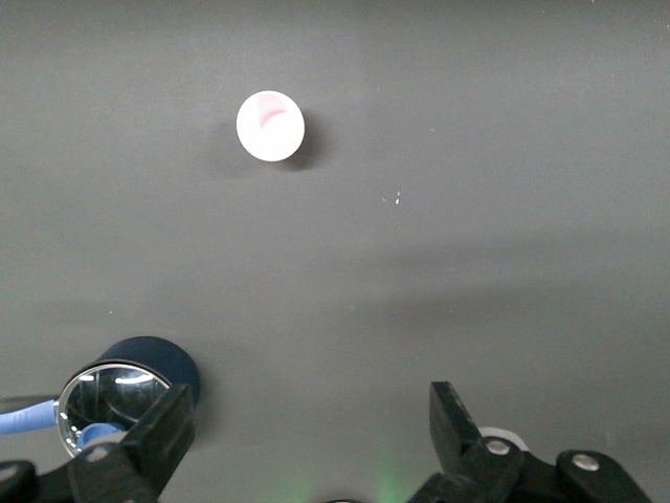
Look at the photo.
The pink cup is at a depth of 50 cm.
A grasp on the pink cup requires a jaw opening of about 8 cm.
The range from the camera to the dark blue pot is 58 cm.
